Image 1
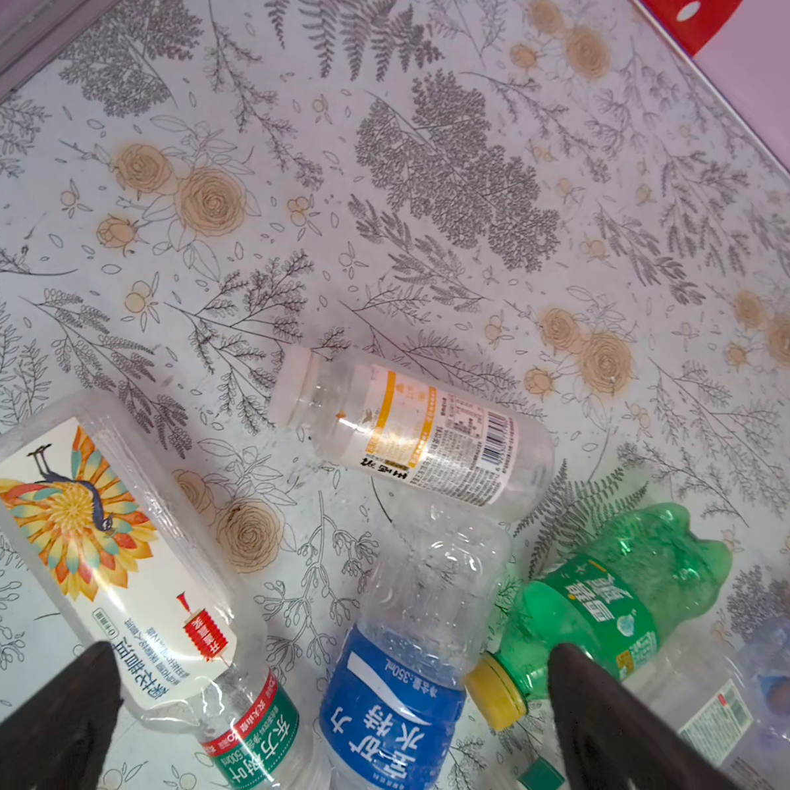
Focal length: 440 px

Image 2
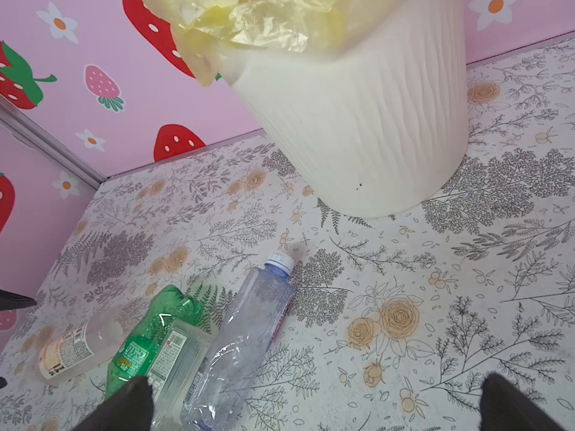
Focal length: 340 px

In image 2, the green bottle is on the left.
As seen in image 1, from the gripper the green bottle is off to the right.
